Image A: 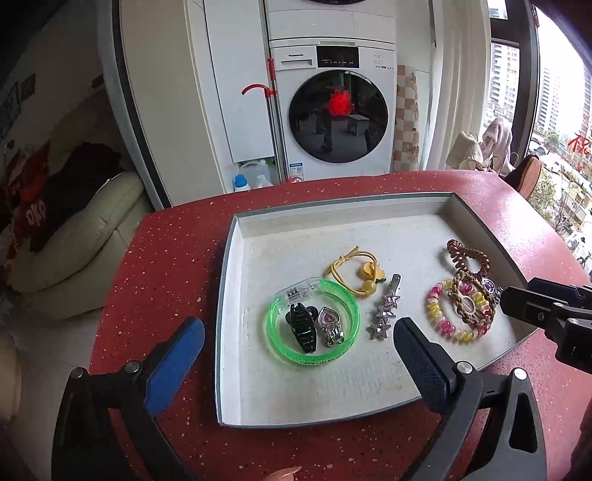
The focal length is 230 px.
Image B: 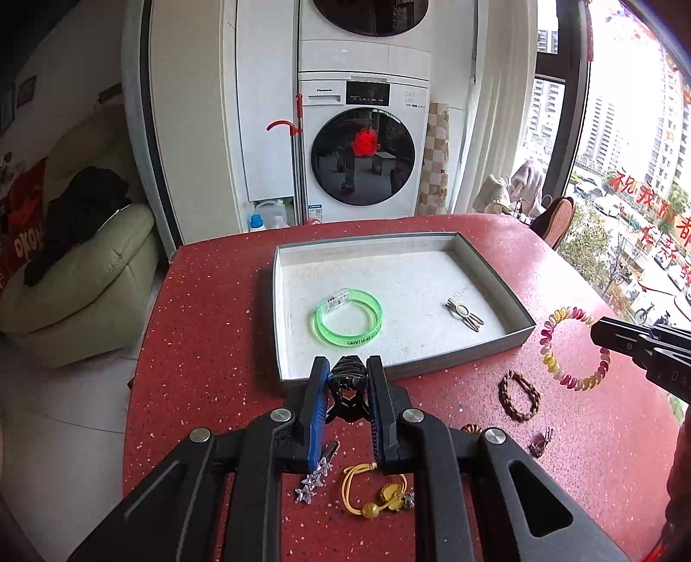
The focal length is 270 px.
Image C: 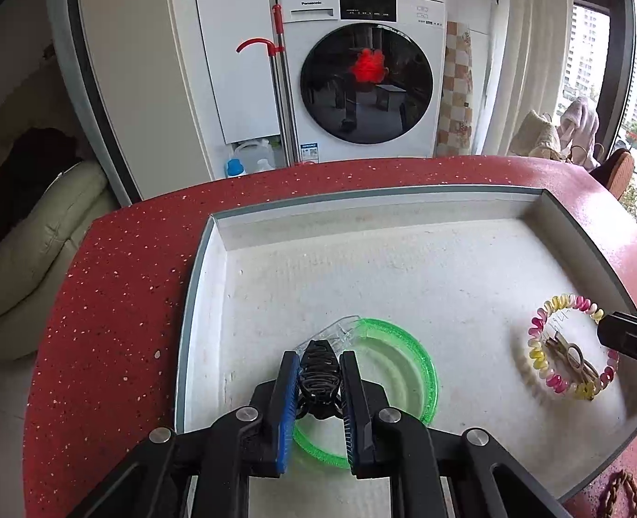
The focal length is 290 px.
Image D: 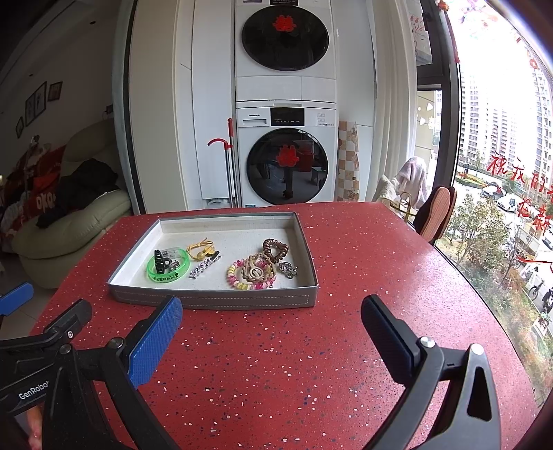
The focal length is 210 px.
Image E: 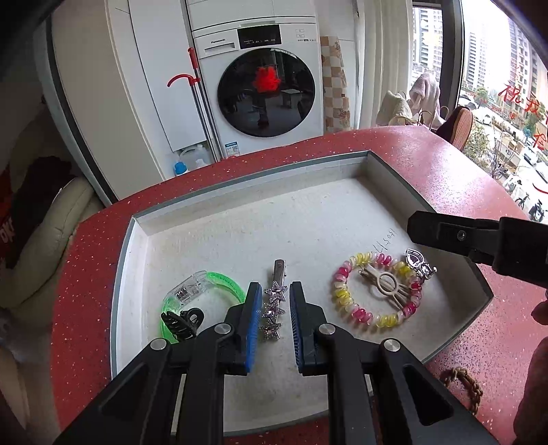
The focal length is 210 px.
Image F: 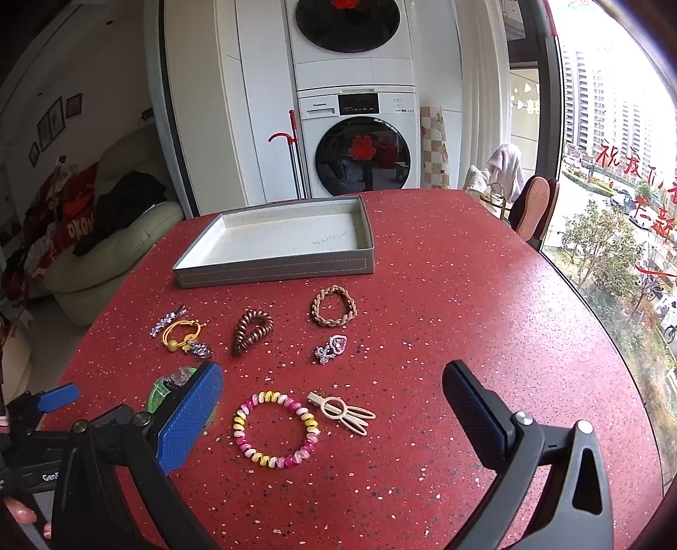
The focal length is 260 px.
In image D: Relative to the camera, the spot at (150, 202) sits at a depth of 40.2 inches.
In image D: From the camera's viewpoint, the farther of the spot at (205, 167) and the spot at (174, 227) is the spot at (205, 167).
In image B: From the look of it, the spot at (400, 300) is 13.1 inches from the camera.
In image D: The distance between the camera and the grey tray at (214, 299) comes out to 9.5 inches.
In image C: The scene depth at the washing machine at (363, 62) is 32.6 inches.
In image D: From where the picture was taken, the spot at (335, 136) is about 45.2 inches away.
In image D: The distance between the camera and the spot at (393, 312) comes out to 9.1 inches.
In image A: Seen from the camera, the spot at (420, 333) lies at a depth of 3.4 inches.
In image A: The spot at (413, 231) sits 10.0 inches from the camera.
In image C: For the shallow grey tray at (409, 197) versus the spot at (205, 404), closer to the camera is the spot at (205, 404).
